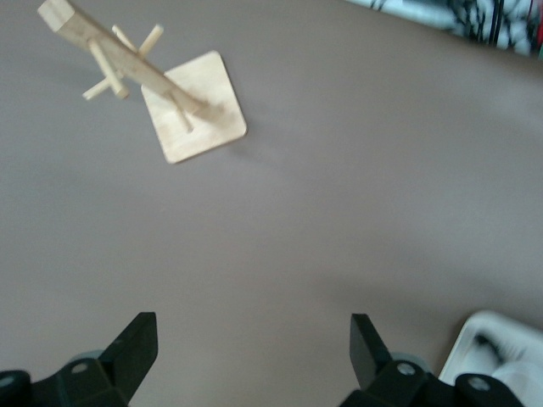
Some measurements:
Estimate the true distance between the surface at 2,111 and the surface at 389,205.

779 mm.

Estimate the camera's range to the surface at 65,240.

653 mm.

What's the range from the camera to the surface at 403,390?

94 mm.

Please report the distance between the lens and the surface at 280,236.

607 mm.

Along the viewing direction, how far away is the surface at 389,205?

584 mm.

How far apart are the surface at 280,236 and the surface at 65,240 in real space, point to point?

432 mm.

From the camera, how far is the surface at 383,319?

594 mm.

